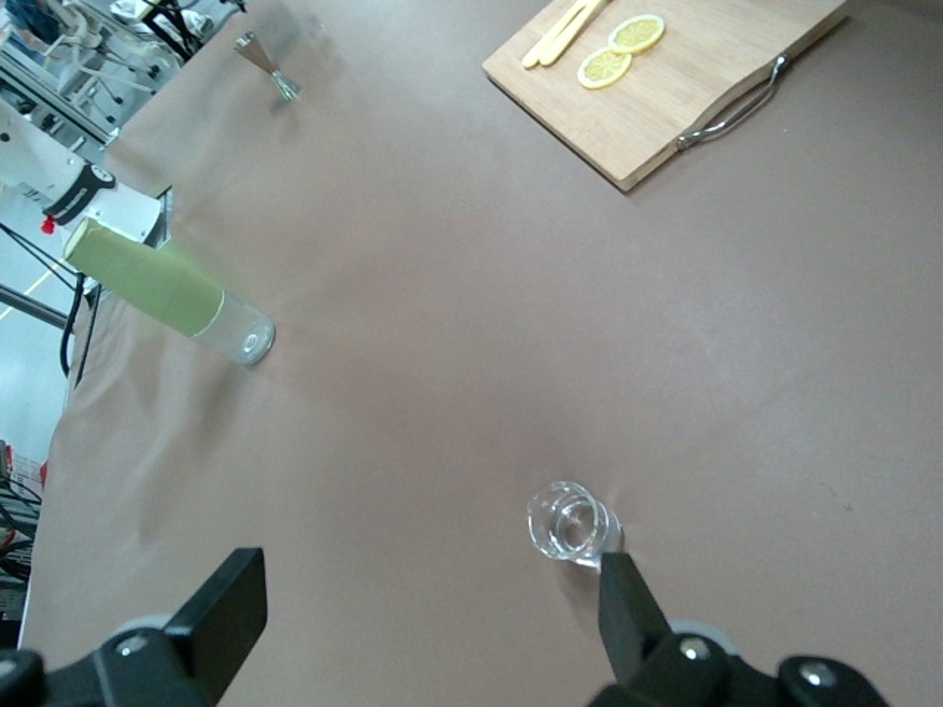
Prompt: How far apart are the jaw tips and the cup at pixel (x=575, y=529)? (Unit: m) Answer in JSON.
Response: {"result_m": 0.270}

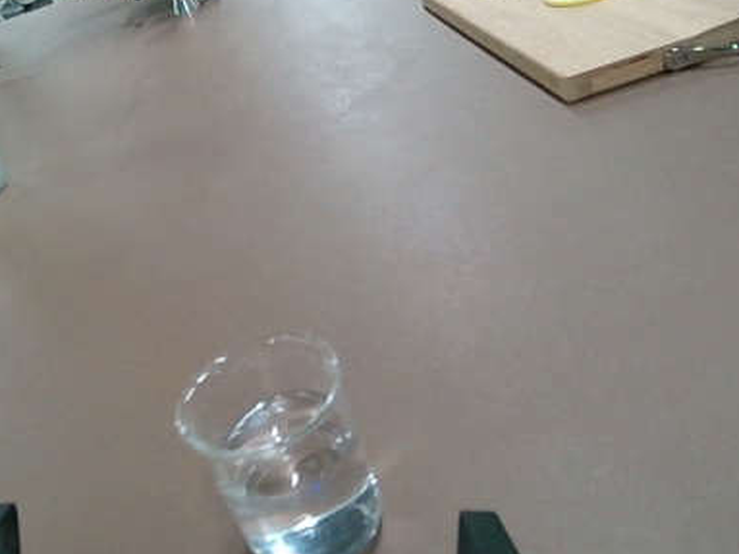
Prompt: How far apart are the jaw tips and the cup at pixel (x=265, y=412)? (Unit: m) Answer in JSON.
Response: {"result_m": 0.074}

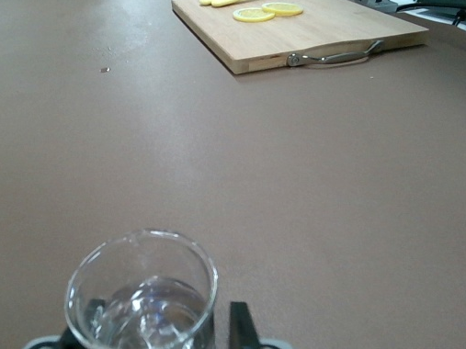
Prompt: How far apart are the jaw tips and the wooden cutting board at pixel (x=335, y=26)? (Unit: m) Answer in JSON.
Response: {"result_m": 0.418}

